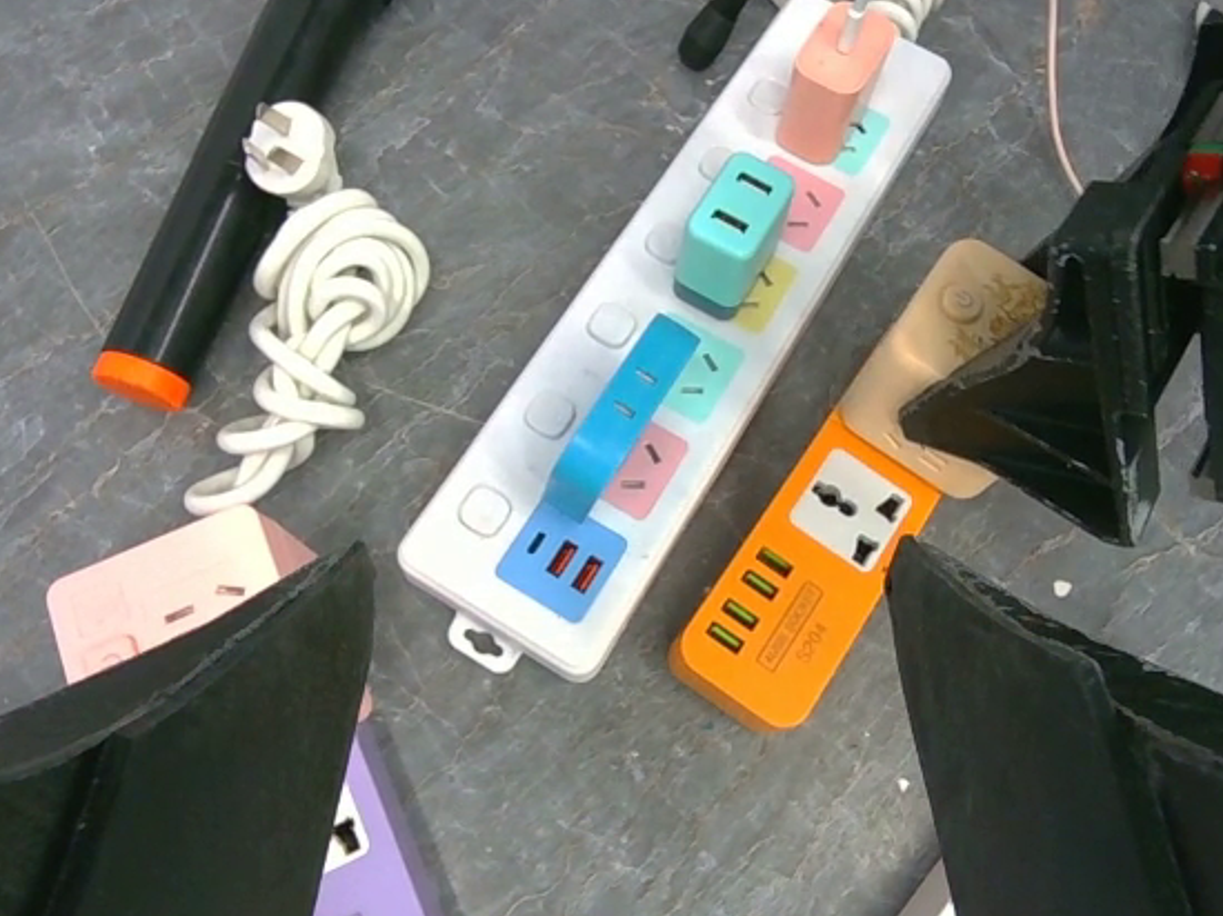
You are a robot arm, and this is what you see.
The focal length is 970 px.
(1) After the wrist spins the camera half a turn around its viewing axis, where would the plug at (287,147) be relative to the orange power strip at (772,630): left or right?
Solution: right
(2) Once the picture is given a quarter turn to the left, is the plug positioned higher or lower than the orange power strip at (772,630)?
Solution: lower
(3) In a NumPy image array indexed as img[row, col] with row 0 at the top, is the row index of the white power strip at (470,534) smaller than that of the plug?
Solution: no
